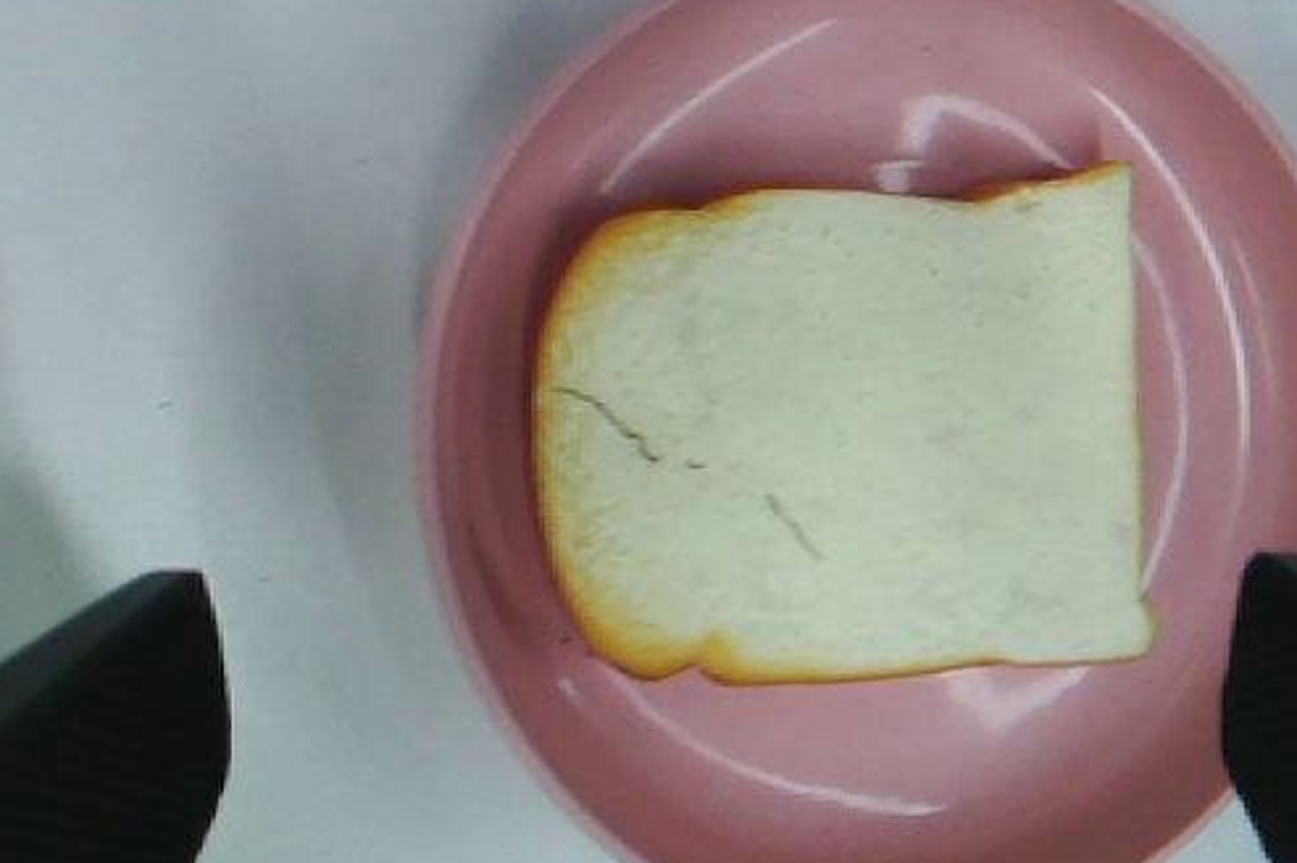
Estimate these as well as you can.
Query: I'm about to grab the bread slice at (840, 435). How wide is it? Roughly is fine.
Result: 13 cm
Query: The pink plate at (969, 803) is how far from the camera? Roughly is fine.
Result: 29 cm
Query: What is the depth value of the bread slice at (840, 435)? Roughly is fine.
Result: 26 cm
